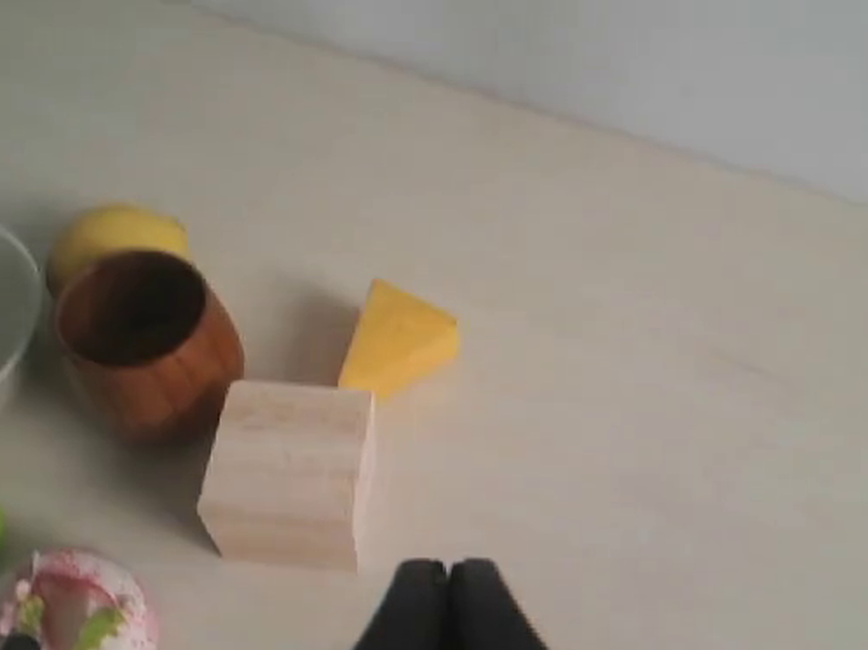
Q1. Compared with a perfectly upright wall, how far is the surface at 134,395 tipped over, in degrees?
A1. 7 deg

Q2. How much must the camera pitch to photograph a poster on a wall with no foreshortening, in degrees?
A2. 54 deg

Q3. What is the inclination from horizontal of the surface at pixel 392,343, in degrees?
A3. 2 deg

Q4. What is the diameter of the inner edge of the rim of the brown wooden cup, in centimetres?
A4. 6.0 centimetres

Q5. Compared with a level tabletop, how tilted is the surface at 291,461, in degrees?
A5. 0 deg

